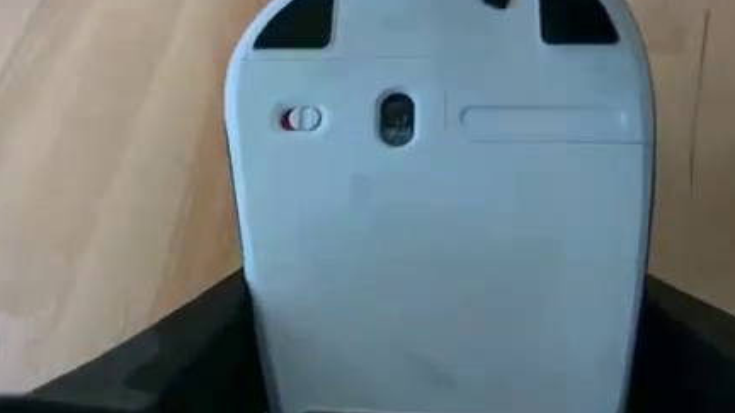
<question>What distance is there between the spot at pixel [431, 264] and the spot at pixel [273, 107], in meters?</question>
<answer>approx. 0.031m</answer>
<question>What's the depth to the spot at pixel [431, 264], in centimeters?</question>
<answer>approx. 7.5cm</answer>
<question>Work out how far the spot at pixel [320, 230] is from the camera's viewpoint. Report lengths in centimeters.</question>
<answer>approx. 7.7cm</answer>
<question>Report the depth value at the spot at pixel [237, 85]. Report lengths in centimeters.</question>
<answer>approx. 8.0cm</answer>
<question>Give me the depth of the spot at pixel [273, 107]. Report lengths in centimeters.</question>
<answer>approx. 7.8cm</answer>
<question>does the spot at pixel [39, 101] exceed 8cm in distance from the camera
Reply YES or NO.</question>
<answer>YES</answer>
